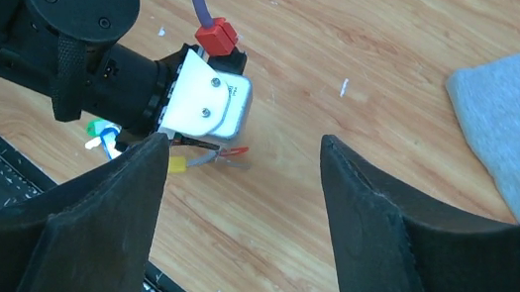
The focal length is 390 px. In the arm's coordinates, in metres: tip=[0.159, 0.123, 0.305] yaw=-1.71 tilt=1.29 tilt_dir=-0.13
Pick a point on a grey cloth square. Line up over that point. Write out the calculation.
Grey cloth square: at (516, 103)
Spot straight below the gripper: (254, 224)
Offset right in the picture: about 0.310 m
Offset up in the picture: about 0.135 m
Picture right, in the arm's axes = (cos(yaw), sin(yaw)) = (cos(-1.71), sin(-1.71)) = (-0.139, -0.990)
Picture up, in the arm's axes = (-sin(yaw), cos(yaw)) = (0.990, -0.139)
Move = offset right * picture right + offset up * picture up = 0.310 * (-0.139, -0.990) + 0.135 * (0.990, -0.139) = (0.091, -0.326) m
New position = tip + move = (0.159, 0.123) + (0.091, -0.326) = (0.250, -0.203) m
Distance to move = sqrt(0.091^2 + (-0.326)^2) = 0.338 m
Lined up before moving (within 0.02 m)? 0.338 >= 0.02, so no
